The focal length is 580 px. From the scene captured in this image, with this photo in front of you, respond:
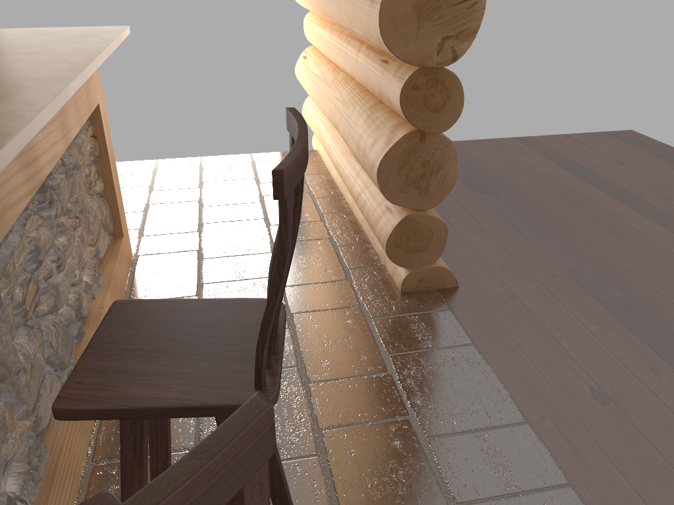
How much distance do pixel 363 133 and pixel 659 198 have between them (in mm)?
2558

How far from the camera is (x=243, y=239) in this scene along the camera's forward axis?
12.1 feet

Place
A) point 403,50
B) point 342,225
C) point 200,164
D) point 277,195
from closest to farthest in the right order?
point 277,195, point 403,50, point 342,225, point 200,164

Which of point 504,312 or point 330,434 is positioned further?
point 504,312

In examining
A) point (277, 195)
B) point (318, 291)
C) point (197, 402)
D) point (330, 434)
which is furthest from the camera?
point (318, 291)

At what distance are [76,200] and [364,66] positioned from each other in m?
1.63

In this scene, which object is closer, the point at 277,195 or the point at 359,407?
the point at 277,195

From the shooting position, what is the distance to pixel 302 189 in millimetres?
1061

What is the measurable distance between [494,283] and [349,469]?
1.53 meters

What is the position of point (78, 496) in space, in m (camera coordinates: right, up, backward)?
(-0.86, -0.81, -1.94)

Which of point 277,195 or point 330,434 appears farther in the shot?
point 330,434

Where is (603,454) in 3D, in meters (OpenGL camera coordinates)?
(0.96, -0.73, -2.10)

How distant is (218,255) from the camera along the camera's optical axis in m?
3.50

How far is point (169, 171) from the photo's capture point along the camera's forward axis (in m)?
4.86

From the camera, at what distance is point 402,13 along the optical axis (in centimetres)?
237

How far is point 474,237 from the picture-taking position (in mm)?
3707

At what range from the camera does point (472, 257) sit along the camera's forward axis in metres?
3.47

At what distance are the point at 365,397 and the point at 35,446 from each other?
1.20m

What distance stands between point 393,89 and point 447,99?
0.25 m

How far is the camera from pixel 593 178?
468cm

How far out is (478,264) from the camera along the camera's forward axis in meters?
3.39

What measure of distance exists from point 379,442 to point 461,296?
1.15 m

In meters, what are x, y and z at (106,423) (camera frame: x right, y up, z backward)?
(-0.89, -0.66, -2.25)
